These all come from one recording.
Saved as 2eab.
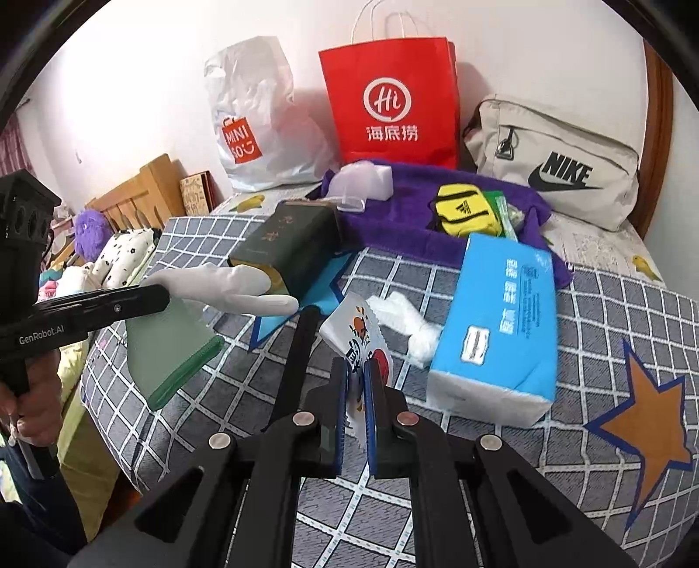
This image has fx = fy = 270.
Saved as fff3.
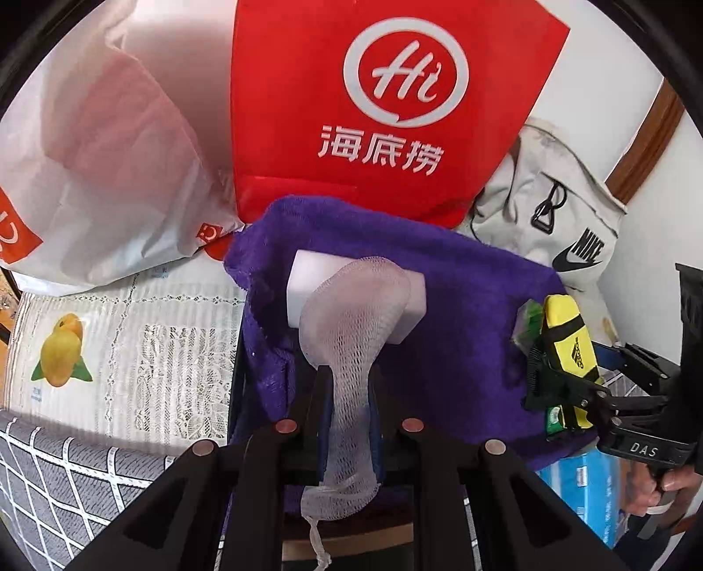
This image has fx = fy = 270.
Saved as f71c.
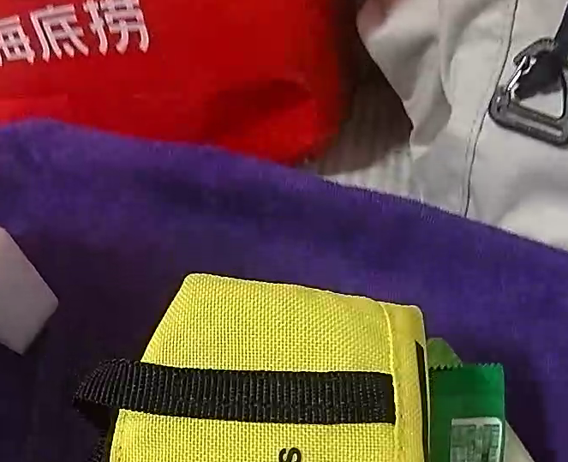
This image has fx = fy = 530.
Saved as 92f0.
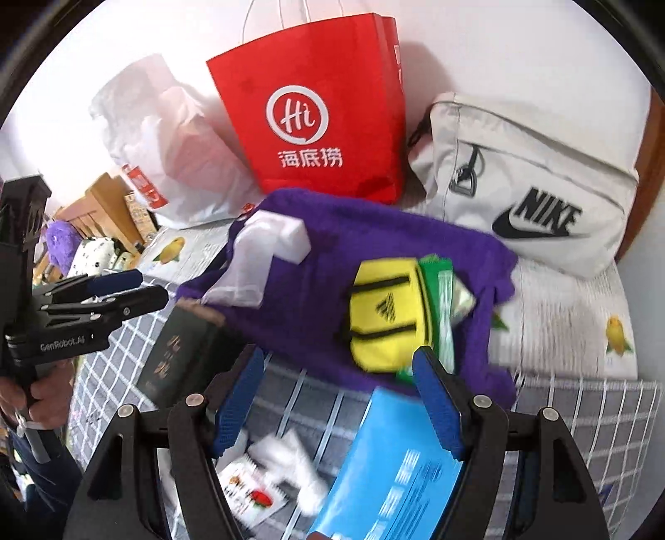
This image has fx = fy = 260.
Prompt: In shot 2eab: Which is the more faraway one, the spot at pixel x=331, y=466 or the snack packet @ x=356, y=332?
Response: the snack packet @ x=356, y=332

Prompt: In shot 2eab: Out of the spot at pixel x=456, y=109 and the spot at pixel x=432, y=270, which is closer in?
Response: the spot at pixel x=432, y=270

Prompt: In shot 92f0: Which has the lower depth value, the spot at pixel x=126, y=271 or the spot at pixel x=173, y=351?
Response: the spot at pixel x=126, y=271

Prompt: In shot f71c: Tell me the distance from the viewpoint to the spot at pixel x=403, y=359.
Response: 10.7 cm

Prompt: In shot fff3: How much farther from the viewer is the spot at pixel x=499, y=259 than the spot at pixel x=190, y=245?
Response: 5.6 cm

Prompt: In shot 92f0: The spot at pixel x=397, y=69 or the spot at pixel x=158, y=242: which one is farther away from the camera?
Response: the spot at pixel x=158, y=242

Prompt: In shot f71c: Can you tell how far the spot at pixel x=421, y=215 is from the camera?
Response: 19.8 cm

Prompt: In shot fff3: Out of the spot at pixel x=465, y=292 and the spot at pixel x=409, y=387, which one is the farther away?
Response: the spot at pixel x=465, y=292

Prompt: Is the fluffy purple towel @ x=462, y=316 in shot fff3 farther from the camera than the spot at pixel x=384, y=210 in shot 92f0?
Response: no

